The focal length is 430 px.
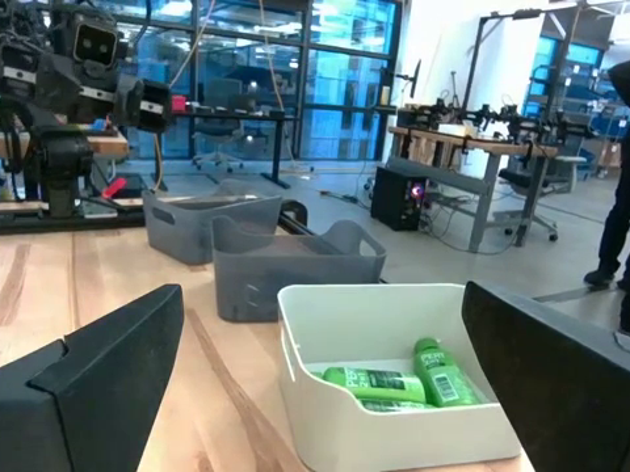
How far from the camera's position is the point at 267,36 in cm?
389.7

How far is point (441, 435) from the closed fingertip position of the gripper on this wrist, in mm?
229

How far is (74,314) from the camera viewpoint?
0.436 meters

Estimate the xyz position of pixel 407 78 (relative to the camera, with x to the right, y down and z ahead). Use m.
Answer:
(0.884, -1.522, 4.147)

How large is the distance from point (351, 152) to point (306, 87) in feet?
2.810

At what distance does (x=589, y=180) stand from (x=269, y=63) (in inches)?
162.17

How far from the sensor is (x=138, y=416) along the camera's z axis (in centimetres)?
8.1

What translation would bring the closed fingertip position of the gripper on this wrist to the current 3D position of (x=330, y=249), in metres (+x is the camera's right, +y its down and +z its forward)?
(0.015, 0.001, 0.494)

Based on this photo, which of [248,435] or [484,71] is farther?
[484,71]

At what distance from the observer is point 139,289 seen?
1.661 feet

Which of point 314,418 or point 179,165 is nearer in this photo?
point 314,418

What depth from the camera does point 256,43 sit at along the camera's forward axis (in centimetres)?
386.6

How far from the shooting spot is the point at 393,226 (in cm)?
329.5

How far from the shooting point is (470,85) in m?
4.194

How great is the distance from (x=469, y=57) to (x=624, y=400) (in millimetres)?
4672

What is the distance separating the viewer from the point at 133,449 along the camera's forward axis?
7.9cm

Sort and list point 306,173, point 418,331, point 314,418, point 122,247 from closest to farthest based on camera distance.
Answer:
point 314,418 < point 418,331 < point 122,247 < point 306,173

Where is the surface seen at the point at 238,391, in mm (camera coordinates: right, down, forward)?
(-65, 131, 357)

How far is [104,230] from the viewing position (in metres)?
0.677

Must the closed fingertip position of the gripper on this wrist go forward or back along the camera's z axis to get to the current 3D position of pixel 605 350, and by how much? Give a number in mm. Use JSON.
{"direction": "back", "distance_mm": 39}

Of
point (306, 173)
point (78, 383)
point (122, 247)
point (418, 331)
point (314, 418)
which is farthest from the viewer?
point (306, 173)

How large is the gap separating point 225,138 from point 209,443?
398.2cm

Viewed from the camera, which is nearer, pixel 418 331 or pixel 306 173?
pixel 418 331

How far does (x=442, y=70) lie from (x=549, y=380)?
459.4 cm

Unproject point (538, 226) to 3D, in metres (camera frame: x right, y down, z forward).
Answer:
(1.930, -0.086, 3.774)

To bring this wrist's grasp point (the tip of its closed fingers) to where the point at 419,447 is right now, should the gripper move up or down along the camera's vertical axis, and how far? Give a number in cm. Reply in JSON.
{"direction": "down", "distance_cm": 12.5}

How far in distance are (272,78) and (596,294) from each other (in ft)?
10.166
